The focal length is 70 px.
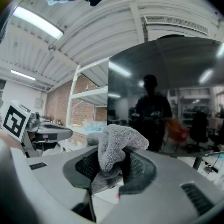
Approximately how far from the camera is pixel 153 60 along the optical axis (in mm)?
294

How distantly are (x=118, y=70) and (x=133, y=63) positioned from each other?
0.385 ft

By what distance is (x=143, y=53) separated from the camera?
1.069 feet

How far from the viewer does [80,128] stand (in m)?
0.712

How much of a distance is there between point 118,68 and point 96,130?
579 mm

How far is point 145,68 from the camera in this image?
330mm

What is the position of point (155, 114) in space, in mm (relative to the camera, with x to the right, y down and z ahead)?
(228, 15, 308)

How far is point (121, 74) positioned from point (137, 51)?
20.8cm

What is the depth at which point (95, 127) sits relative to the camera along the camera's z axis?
25.50 inches

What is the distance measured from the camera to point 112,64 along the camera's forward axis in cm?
46.9

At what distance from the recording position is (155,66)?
29.5 centimetres

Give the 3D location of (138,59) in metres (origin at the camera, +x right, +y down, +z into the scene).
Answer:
(0.174, -0.341, 0.349)

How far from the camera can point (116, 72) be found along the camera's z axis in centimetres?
44.5

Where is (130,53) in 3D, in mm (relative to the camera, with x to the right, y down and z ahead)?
(139, -422, 377)

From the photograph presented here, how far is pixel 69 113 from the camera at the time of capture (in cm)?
82.4
